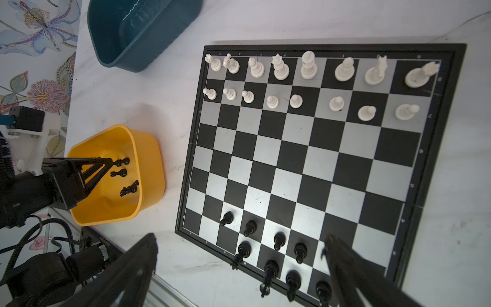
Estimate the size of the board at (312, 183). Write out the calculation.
Real span: about 28.0 cm
Endpoints: (298, 272), (335, 45)
Span in pixels = sqrt((335 - 298)^2 + (272 - 45)^2) = 230 px
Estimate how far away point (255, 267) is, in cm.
25.5
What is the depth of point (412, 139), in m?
0.18
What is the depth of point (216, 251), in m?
0.28
